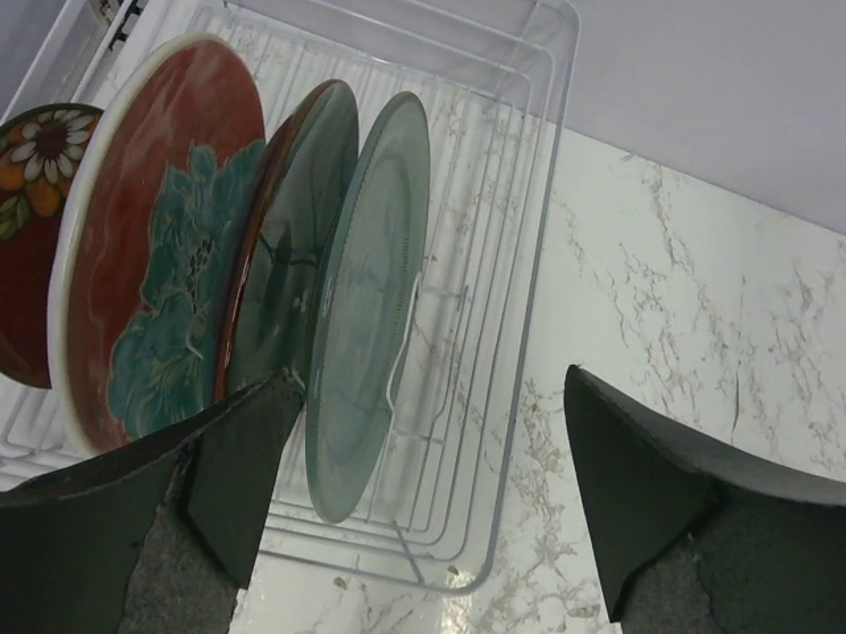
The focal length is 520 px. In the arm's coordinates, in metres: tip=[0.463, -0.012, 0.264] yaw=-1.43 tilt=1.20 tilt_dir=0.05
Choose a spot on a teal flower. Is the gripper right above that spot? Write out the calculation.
Teal flower: at (165, 350)
Spot straight below the gripper: (368, 433)
Error right in the picture ~ -0.113 m
Error up in the picture ~ 0.043 m
Picture right, in the arm's axes = (cos(yaw), sin(yaw)) = (cos(-1.43), sin(-1.43)) = (0.140, -0.990)
Picture up, in the arm's axes = (-sin(yaw), cos(yaw)) = (0.990, 0.140)
Move = error right * picture right + error up * picture up = -0.113 * (0.140, -0.990) + 0.043 * (0.990, 0.140) = (0.027, 0.118) m
Target = tip + move = (0.463, -0.012) + (0.027, 0.118) = (0.490, 0.106) m
Distance to move = sqrt(0.027**2 + 0.118**2) = 0.121 m
Lined up (within 0.02 m)? 0.121 >= 0.02, so no
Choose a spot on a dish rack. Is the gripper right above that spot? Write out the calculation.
Dish rack: at (485, 65)
Spot straight below the gripper: (368, 433)
Error right in the picture ~ 0.096 m
Error up in the picture ~ 0.319 m
Picture right, in the arm's axes = (cos(yaw), sin(yaw)) = (cos(-1.43), sin(-1.43)) = (0.140, -0.990)
Picture up, in the arm's axes = (-sin(yaw), cos(yaw)) = (0.990, 0.140)
Move = error right * picture right + error up * picture up = 0.096 * (0.140, -0.990) + 0.319 * (0.990, 0.140) = (0.329, -0.050) m
Target = tip + move = (0.463, -0.012) + (0.329, -0.050) = (0.792, -0.062) m
Distance to move = sqrt(0.329**2 + (-0.050)**2) = 0.333 m
Lined up (within 0.02 m)? 0.333 >= 0.02, so no
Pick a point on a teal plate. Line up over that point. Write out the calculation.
Teal plate: at (372, 264)
Spot straight below the gripper: (368, 433)
Error right in the picture ~ -0.007 m
Error up in the picture ~ 0.077 m
Picture right, in the arm's axes = (cos(yaw), sin(yaw)) = (cos(-1.43), sin(-1.43)) = (0.140, -0.990)
Picture up, in the arm's axes = (-sin(yaw), cos(yaw)) = (0.990, 0.140)
Move = error right * picture right + error up * picture up = -0.007 * (0.140, -0.990) + 0.077 * (0.990, 0.140) = (0.075, 0.018) m
Target = tip + move = (0.463, -0.012) + (0.075, 0.018) = (0.538, 0.006) m
Distance to move = sqrt(0.075**2 + 0.018**2) = 0.077 m
Lined up before moving (within 0.02 m)? 0.077 >= 0.02, so no
